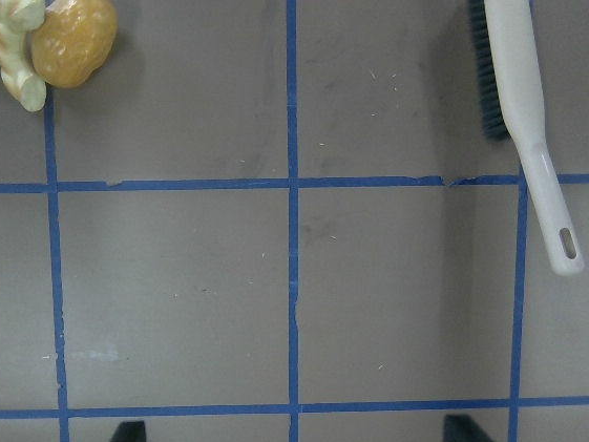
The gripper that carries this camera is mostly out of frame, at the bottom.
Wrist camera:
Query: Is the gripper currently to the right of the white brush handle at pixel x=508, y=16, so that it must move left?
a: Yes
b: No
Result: b: No
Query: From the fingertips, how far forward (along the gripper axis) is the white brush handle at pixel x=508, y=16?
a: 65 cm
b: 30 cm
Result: b: 30 cm
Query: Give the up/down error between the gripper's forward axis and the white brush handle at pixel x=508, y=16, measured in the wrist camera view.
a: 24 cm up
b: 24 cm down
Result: a: 24 cm up
